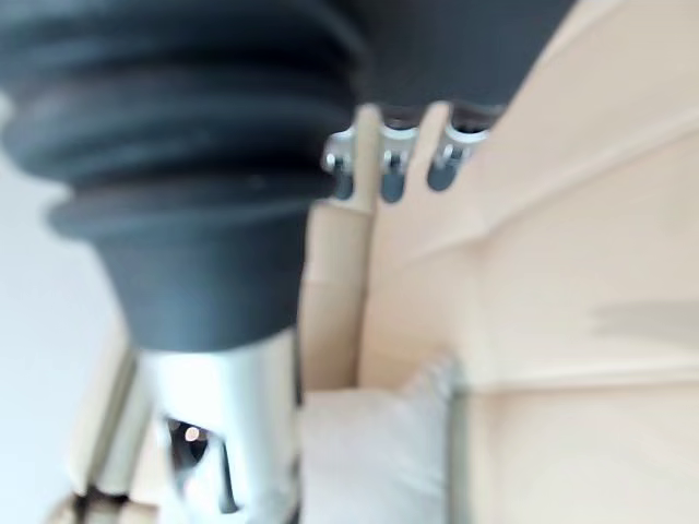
How far off is the spot at <389, 60> from whoever took this picture? Reply in plain English. Answer: About 6.3 cm.
Tell me the distance between the spot at <404, 417> and the spot at <209, 365>. Reply in plain English. Answer: Roughly 34.7 cm.
From the camera's point of view, which is nearer: the spot at <404, 417> or the spot at <117, 260>? Reply in plain English. Answer: That's the spot at <117, 260>.
6.8 cm: is the spot at <209, 365> farther than that from the camera? Yes or no? Answer: no
Compute the depth of the spot at <306, 502> in camera coordinates. Reply in plain English. Answer: The spot at <306, 502> sits about 32.3 cm away.
What is the depth value of the spot at <281, 462>? Reply in plain English. Answer: Depth: 6.1 cm.
Depth reading at the spot at <340, 64>? Reply in plain English. Answer: Depth: 5.2 cm.
